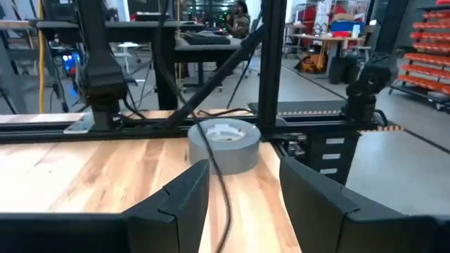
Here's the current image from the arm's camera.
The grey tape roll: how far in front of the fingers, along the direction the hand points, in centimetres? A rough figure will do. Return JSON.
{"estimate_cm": 32}

